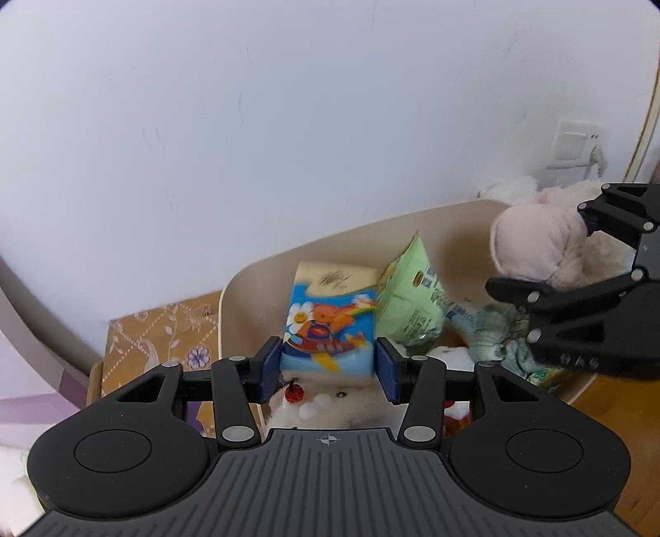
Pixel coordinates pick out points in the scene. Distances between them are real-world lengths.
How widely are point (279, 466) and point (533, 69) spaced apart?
1.473ft

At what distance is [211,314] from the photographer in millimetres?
375

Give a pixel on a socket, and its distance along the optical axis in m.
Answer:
(578, 144), 0.353 m

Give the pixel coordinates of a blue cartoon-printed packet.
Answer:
(330, 326)

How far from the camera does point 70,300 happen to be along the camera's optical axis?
317 millimetres

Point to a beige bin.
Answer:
[350, 234]

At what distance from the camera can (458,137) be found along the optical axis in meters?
0.318

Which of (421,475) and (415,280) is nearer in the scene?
(421,475)

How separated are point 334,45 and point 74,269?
1.297 ft

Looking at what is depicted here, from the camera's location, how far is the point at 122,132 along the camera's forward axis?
21.2 cm

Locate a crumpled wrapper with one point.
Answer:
(495, 334)

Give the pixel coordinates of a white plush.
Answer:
(330, 409)

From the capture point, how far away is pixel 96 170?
225 mm

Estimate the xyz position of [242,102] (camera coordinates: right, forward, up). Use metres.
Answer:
(-0.083, 0.239, 0.157)

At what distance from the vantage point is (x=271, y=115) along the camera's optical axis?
0.844ft

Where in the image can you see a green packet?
(412, 297)

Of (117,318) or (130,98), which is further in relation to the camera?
(117,318)

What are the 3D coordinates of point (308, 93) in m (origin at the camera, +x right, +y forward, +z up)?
(-0.024, 0.250, 0.169)

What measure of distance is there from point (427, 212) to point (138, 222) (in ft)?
1.033

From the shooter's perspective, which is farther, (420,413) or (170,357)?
(170,357)

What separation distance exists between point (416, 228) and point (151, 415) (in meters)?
0.291

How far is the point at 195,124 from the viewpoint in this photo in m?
0.239

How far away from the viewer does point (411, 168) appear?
13.25 inches
